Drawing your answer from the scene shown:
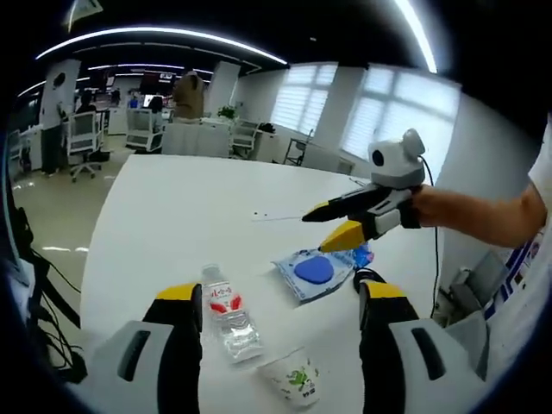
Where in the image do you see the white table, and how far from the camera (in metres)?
(172,198), 0.489 metres

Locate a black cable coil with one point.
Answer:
(366,275)

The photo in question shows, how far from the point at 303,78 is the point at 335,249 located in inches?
176.51

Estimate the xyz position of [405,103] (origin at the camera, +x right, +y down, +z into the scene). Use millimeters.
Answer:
(1873, -1517, 1922)

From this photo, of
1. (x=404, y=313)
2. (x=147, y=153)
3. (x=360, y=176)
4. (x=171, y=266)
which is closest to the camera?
(x=404, y=313)

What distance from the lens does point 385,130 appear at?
2.256 meters

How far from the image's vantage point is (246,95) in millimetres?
5359

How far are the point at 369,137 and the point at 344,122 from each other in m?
0.570

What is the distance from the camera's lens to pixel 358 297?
36.1 centimetres

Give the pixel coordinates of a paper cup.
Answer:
[293,379]

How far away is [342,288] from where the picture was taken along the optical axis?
38.1cm

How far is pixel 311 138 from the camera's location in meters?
3.395

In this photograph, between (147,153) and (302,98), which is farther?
(302,98)

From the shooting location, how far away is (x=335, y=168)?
6.451ft

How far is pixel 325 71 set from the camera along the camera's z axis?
2.980 meters

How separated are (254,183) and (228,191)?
0.586 ft

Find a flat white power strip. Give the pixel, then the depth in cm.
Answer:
[276, 216], 59.8 cm

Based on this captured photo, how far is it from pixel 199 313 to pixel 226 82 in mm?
6273

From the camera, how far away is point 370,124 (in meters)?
2.450

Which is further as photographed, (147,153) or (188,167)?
(147,153)

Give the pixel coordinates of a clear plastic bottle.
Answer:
(228, 315)

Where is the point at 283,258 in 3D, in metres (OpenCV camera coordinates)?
(0.006, 0.124, 0.414)

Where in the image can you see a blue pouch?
(315, 272)
